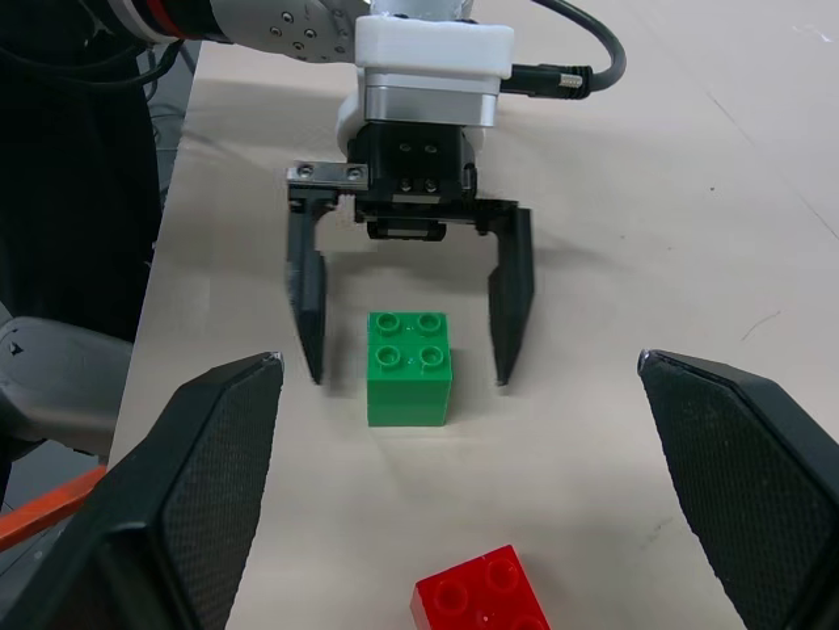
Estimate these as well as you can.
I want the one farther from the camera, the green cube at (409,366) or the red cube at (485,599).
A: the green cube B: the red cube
A
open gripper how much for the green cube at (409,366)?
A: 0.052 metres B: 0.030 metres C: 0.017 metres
B
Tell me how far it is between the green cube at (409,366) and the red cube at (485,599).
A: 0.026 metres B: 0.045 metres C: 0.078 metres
C
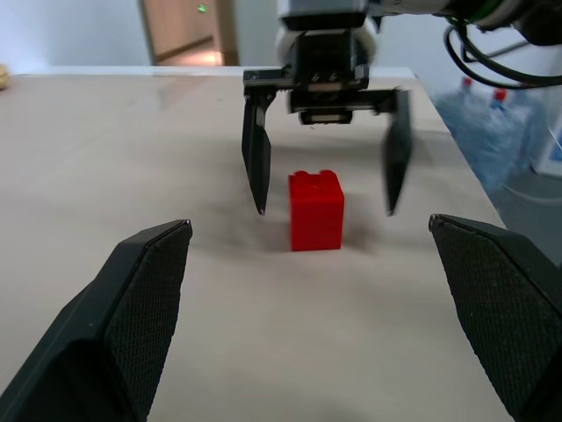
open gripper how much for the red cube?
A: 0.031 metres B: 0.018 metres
A
